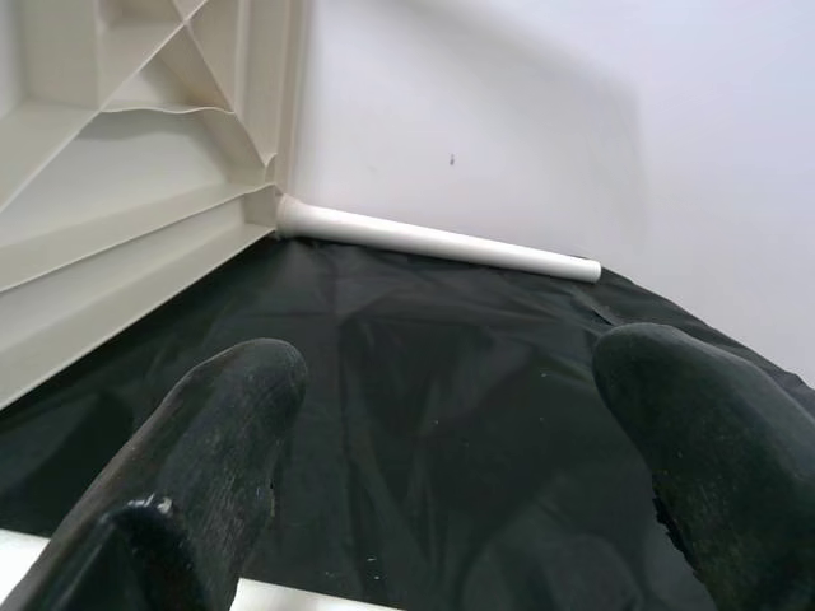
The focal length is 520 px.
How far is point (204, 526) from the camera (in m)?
0.06
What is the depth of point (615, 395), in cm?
9.4
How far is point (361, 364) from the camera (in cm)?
32.2
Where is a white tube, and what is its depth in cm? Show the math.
Location: (301, 219)
Opposite edges: (277, 215), (595, 282)
Size in the image = sqrt((595 - 277)**2 + (282 - 215)**2) = 325 px
Actual size ~ 38.8 cm
Depth = focal length * actual size / size in the image = 520 * 38.8 / 325 = 62.1 cm
